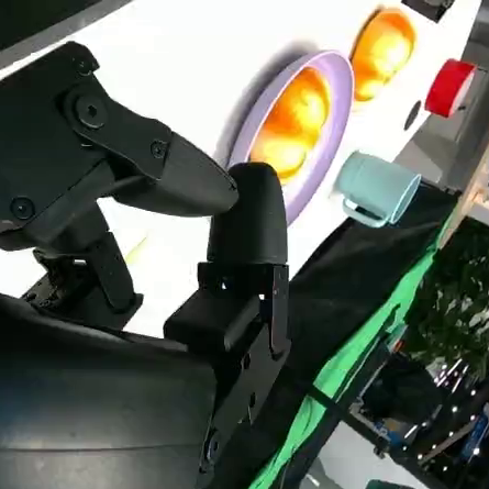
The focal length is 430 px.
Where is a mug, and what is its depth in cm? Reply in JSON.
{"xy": [374, 184], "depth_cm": 59.1}
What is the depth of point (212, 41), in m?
0.274
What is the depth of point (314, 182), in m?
0.490
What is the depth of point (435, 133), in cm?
220.9
